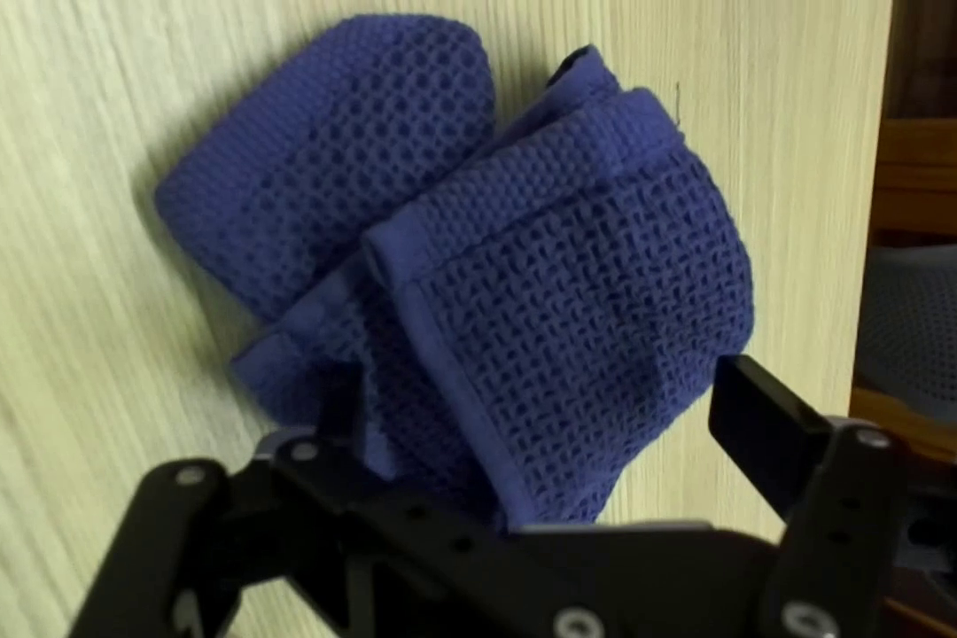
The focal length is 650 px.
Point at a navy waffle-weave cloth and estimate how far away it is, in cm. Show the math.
Location: (563, 262)
Edges: (440, 392), (735, 228)
Span in the image = √((735 - 440)² + (392 - 228)²) = 338 px
Actual span ≈ 8.4 cm
Depth = focal length · actual span / span in the image = 650 · 8.4 / 338 = 16.2 cm
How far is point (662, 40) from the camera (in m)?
0.26
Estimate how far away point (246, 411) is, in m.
0.18
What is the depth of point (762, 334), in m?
0.38
